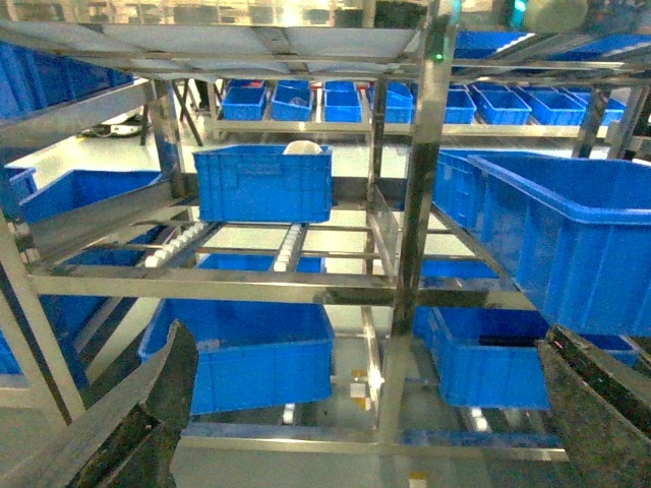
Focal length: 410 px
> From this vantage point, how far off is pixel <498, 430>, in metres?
Approximately 1.220 metres
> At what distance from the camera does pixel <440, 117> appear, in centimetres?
Approximately 53.6 centimetres
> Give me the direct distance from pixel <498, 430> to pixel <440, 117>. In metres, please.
Approximately 1.046 metres
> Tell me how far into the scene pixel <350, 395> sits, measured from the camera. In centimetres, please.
Approximately 132.1 centimetres
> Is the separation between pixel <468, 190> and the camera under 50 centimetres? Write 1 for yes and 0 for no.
0
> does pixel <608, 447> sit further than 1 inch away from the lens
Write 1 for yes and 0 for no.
1
